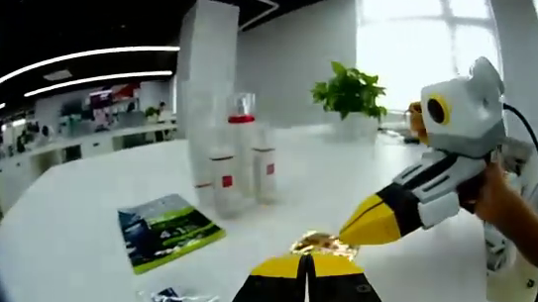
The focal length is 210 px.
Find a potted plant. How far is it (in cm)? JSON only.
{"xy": [352, 94], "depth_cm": 90.2}
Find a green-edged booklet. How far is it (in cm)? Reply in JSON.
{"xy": [162, 229], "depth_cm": 21.0}
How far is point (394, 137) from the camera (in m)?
1.084
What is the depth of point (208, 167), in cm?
28.0
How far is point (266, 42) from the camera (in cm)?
314.0
